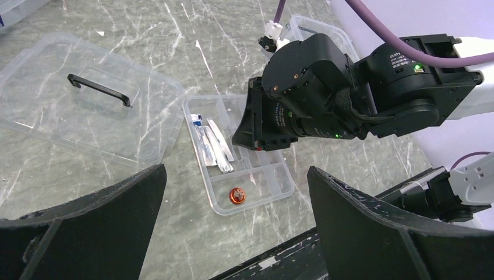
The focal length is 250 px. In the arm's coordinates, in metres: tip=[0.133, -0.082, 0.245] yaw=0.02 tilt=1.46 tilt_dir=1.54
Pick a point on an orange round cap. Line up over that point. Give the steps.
Orange round cap: pixel (236, 195)
Going straight down, the gripper lands at: (160, 239)
Error right in the picture: about 0.105 m
Error up in the picture: about 0.076 m
Picture right, in the arm's axes = (cos(yaw), sin(yaw)) = (cos(0.02), sin(0.02)) = (1.000, 0.020)
Picture up, in the arm's axes = (-sin(yaw), cos(yaw)) = (-0.020, 1.000)
Move = error right * picture right + error up * picture up = 0.105 * (1.000, 0.020) + 0.076 * (-0.020, 1.000) = (0.103, 0.078) m
Goal = tip + move = (0.133, -0.082) + (0.103, 0.078) = (0.236, -0.004) m
Distance to move = sqrt(0.103^2 + 0.078^2) = 0.129 m
Lined up already (within 0.02 m)? 0.129 >= 0.02, so no
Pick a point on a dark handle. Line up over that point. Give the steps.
Dark handle: pixel (99, 89)
Going straight down, the gripper lands at: (160, 239)
Error right in the picture: about -0.124 m
Error up in the picture: about 0.178 m
Picture right, in the arm's axes = (cos(yaw), sin(yaw)) = (cos(0.02), sin(0.02)) = (1.000, 0.020)
Picture up, in the arm's axes = (-sin(yaw), cos(yaw)) = (-0.020, 1.000)
Move = error right * picture right + error up * picture up = -0.124 * (1.000, 0.020) + 0.178 * (-0.020, 1.000) = (-0.128, 0.176) m
Goal = tip + move = (0.133, -0.082) + (-0.128, 0.176) = (0.005, 0.094) m
Distance to move = sqrt((-0.128)^2 + 0.176^2) = 0.218 m
Lined up already (within 0.02 m)? 0.218 >= 0.02, so no
